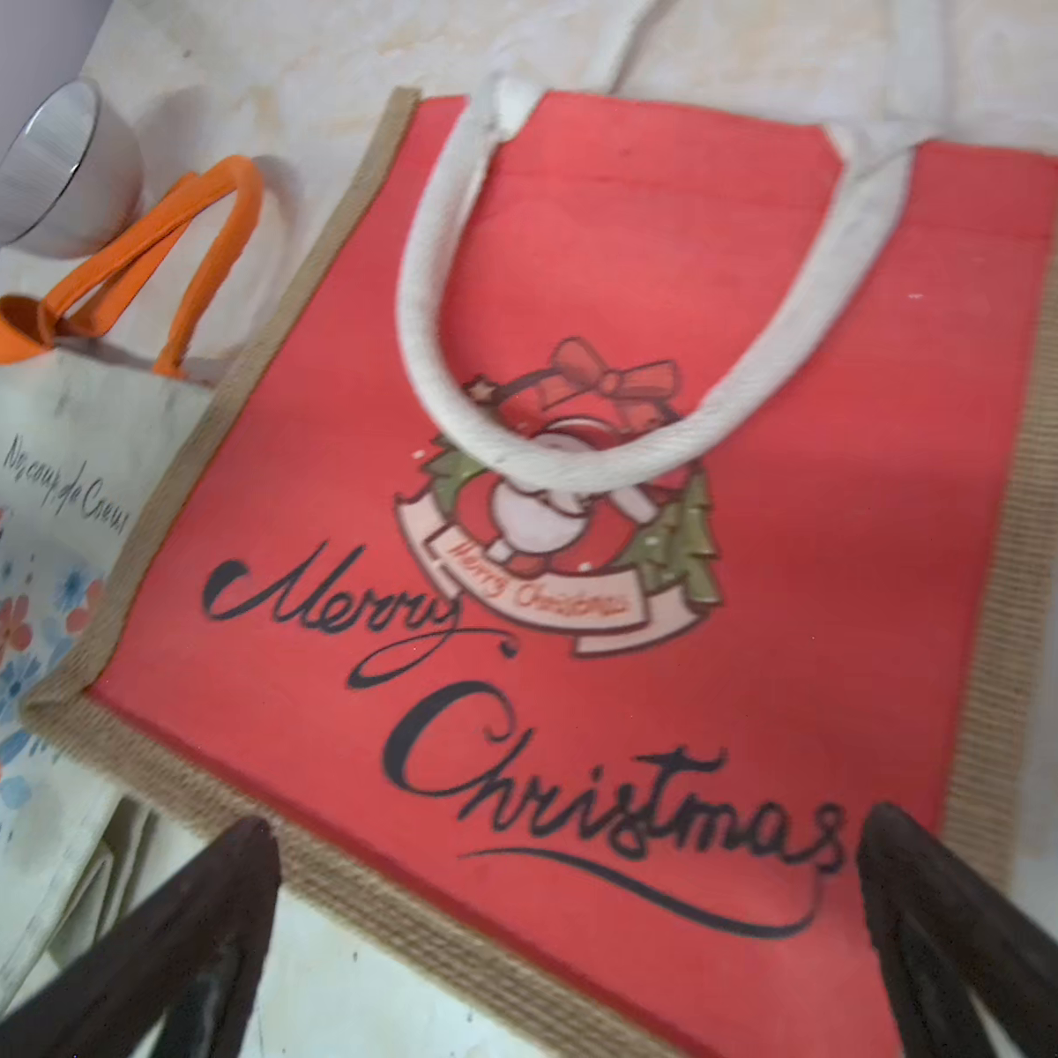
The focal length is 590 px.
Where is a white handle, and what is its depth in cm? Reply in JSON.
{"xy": [863, 214], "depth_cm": 18.6}
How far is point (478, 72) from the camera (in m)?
0.315
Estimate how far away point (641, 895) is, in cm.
14.7
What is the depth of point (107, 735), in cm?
18.3
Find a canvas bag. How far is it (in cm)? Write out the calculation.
Location: (569, 677)
Opposite edges: (413, 960), (920, 119)
Apparent span = √((920 − 413)² + (960 − 119)²) = 982 px
True span ≈ 27.6 cm
Distance from the camera = focal length × true span / apparent span = 590 × 27.6 / 982 = 16.6 cm
